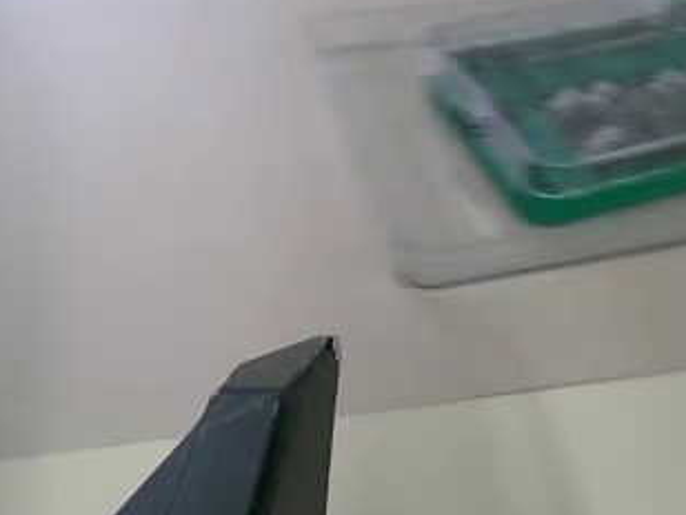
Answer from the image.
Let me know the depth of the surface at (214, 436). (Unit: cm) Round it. 7
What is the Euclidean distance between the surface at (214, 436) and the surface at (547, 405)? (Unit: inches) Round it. 8
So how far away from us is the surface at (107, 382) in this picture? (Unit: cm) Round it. 26
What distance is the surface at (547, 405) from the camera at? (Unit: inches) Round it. 10
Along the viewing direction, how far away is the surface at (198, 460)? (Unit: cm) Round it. 7
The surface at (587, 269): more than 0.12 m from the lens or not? yes
